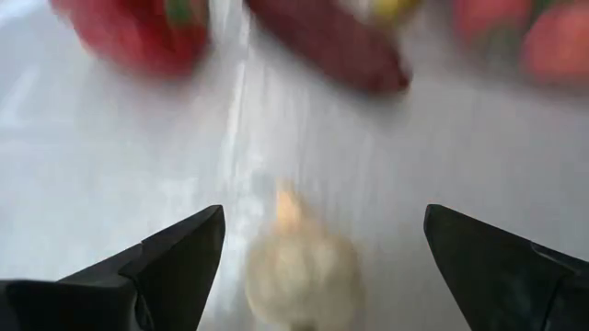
- How far must the jaws travel forward to reach the level of the garlic at (x=299, y=267)?
- approximately 0.8 in
- In the image from the wrist camera, what shift lines the gripper up on the garlic at (x=299, y=267)?
- left: 0.4 in; down: 1.5 in
